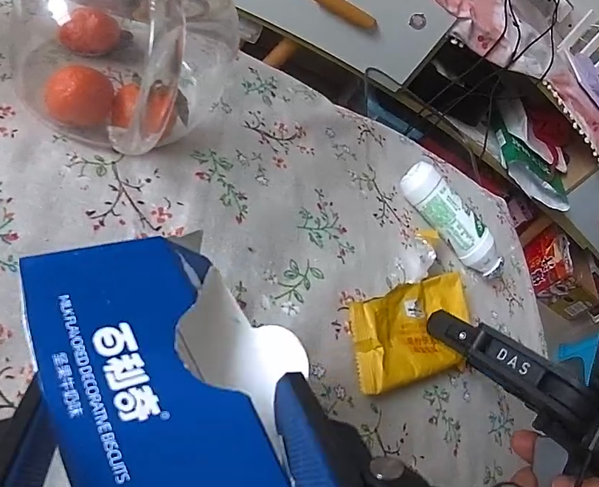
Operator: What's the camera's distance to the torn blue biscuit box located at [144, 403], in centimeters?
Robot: 9.5 cm.
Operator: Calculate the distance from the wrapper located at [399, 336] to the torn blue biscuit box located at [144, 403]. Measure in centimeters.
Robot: 21.2 cm.
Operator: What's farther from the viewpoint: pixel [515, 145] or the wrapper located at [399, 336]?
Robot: Pixel [515, 145].
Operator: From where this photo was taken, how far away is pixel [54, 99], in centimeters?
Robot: 20.5 cm.
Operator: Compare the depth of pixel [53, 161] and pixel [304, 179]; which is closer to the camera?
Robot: Pixel [53, 161].
